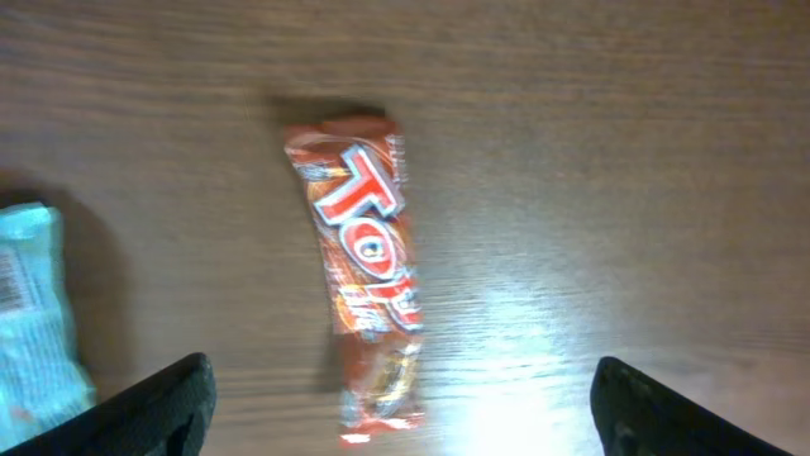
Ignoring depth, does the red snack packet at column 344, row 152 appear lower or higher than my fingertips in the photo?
In the photo, the red snack packet at column 344, row 152 appears higher than the fingertips.

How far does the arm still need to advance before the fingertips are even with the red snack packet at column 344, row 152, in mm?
About 97 mm, forward only.

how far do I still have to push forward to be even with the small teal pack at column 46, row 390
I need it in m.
0.052 m ahead.

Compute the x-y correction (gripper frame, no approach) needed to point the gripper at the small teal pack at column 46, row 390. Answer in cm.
The gripper should go 14.7 cm left and 6.1 cm down.

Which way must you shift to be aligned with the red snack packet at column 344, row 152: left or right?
Easy: left.

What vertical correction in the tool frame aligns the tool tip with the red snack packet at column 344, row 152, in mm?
Move 28 mm up.

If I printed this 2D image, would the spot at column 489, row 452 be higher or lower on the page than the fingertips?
The spot at column 489, row 452 is lower in the 2D image.

